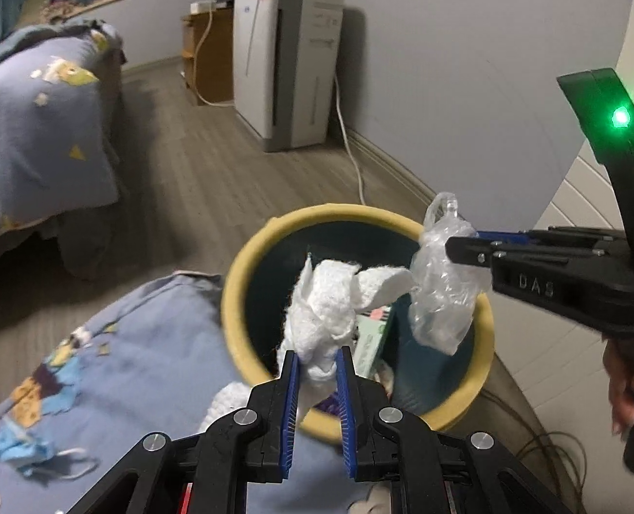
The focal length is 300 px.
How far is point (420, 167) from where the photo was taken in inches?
30.22

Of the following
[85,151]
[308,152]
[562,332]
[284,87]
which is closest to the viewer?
[562,332]

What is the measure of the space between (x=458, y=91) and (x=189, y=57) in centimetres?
127.4

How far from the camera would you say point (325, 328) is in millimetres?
129

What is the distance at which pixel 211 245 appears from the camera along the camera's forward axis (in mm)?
651

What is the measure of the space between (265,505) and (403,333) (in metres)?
0.314

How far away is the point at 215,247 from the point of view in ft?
2.125

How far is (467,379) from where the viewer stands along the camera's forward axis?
0.715 feet

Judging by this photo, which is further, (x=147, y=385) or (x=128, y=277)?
(x=128, y=277)

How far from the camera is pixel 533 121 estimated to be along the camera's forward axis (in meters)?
0.434

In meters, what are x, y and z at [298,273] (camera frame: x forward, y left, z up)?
(0.355, 0.023, -0.020)

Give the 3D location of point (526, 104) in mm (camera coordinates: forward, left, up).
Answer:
(431, -411, 317)

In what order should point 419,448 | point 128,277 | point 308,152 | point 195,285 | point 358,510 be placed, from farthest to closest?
point 308,152
point 128,277
point 195,285
point 358,510
point 419,448

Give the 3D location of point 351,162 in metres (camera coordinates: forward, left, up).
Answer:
(0.956, -0.113, 0.315)

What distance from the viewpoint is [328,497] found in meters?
0.167

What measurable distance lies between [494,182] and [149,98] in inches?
72.07

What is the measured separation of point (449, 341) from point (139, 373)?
25.5 centimetres

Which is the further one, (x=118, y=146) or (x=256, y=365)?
(x=118, y=146)

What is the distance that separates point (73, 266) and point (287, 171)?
0.655 meters

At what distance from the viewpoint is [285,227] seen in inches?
12.47

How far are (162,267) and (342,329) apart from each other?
0.581m

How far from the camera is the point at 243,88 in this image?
95.2cm

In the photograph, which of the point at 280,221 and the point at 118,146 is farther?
the point at 118,146
